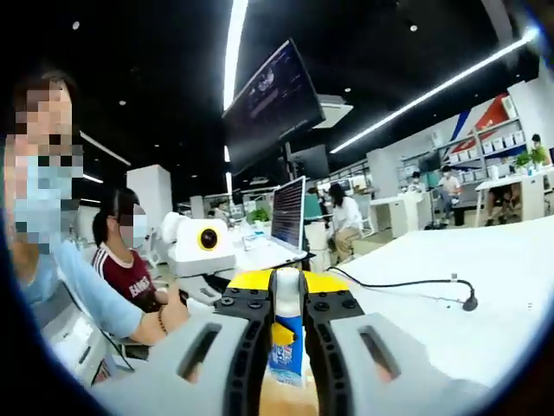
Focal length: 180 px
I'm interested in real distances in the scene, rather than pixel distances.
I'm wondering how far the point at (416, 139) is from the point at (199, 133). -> 5.74 metres
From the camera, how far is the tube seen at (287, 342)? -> 0.09 metres
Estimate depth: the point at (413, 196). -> 2.88 metres
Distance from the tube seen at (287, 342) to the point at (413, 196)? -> 3.69 metres
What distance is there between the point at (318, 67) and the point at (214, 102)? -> 1.80 metres
